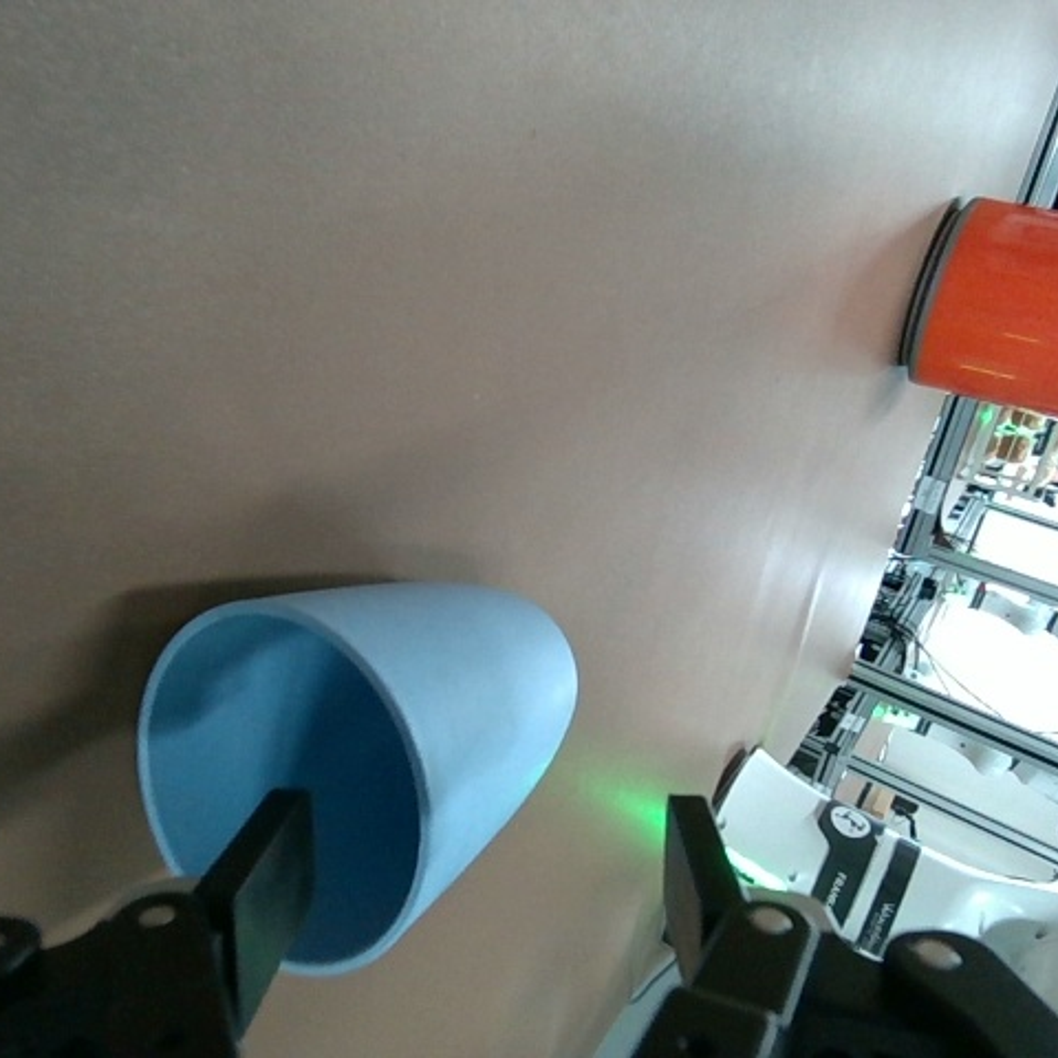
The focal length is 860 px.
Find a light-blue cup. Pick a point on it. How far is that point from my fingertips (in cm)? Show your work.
Where the fingertips would meet: at (488, 861), depth: about 16.4 cm
Light-blue cup: at (415, 704), depth: about 15.5 cm
Forward = object depth - fingertip depth = 15.5 - 16.4 = -0.9 cm
Right of the fingertips: about -1.3 cm
Down from the fingertips: about -3.2 cm
Straight-line distance = sqrt(forward^2 + right^2 + down^2) = sqrt((-0.9)^2 + (-1.3)^2 + (-3.2)^2) = 3.6 cm
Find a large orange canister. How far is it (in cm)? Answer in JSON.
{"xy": [1048, 309], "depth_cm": 72.4}
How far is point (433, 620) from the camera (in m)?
0.184
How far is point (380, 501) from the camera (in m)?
0.239
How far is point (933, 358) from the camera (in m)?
0.795
